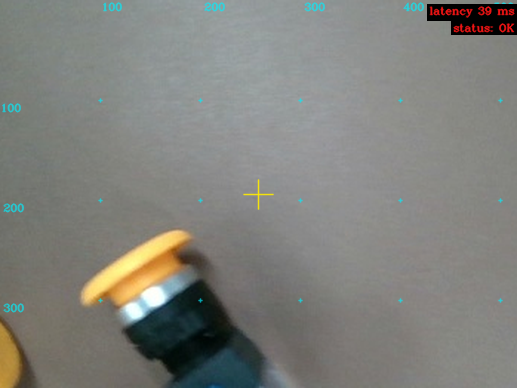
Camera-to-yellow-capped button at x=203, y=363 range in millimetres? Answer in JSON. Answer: {"result_mm": 164}
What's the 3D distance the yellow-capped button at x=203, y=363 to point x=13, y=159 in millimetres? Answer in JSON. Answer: {"result_mm": 104}
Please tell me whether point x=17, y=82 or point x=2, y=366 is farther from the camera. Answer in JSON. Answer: {"result": "point x=17, y=82"}
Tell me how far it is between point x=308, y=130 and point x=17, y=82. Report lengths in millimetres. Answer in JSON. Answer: {"result_mm": 105}
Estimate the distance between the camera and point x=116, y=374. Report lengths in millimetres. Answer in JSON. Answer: {"result_mm": 200}
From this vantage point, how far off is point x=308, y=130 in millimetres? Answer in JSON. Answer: {"result_mm": 204}
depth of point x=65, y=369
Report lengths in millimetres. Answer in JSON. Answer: {"result_mm": 201}
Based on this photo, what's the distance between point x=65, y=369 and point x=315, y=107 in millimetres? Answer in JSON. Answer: {"result_mm": 127}
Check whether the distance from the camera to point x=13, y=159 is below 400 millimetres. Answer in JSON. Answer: {"result": true}
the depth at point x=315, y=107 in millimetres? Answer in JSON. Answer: {"result_mm": 205}
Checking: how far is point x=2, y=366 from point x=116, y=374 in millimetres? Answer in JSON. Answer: {"result_mm": 36}
